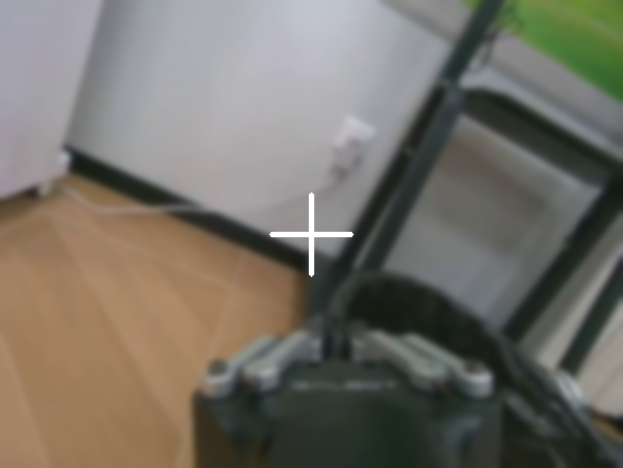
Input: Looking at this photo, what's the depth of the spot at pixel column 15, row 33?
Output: 51.2 cm
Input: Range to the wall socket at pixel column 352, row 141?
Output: 95.1 cm
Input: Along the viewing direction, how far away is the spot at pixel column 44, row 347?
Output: 49.9 cm
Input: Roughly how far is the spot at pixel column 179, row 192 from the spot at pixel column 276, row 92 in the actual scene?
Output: 36.2 cm
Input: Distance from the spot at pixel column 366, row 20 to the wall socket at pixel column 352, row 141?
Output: 27.6 cm
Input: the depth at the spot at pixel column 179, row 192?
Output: 101.3 cm
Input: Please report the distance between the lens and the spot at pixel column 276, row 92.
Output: 93.4 cm
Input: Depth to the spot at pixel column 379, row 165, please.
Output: 100.8 cm
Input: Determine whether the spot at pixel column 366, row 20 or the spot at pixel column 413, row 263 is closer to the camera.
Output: The spot at pixel column 366, row 20
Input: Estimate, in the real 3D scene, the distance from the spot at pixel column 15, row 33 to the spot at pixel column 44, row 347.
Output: 42.0 cm
